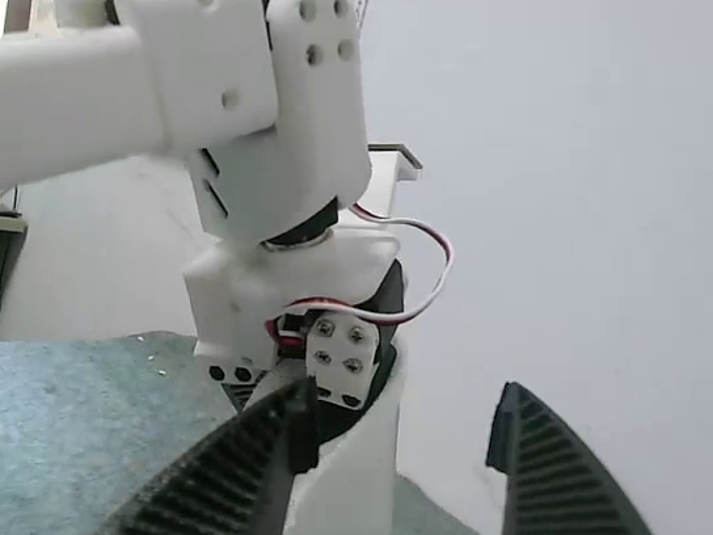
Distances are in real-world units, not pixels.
[INFO] the spot at (25, 453) → the spot at (294, 270) length: 33 cm
[INFO] viewer distance to the spot at (25, 453): 43 cm
[INFO] the spot at (526, 198) depth value: 55 cm
[INFO] the spot at (294, 270) depth: 22 cm
